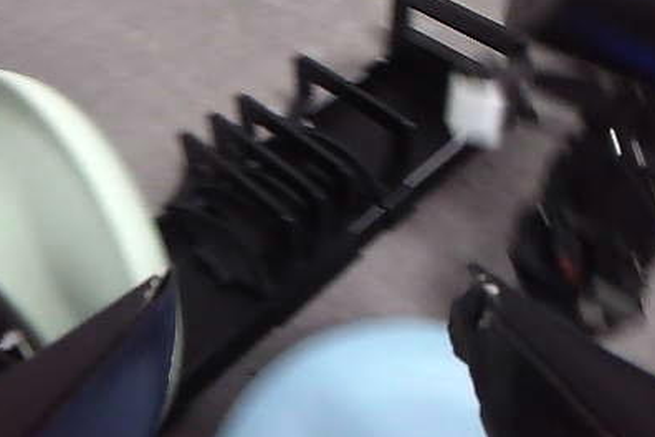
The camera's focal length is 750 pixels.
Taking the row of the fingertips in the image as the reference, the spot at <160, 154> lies above it.
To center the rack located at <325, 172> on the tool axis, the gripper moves 0.3 centimetres to the right and 10.5 centimetres down.
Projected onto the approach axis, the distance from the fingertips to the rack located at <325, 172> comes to 30.1 centimetres.
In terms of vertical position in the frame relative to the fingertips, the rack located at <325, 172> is further up.
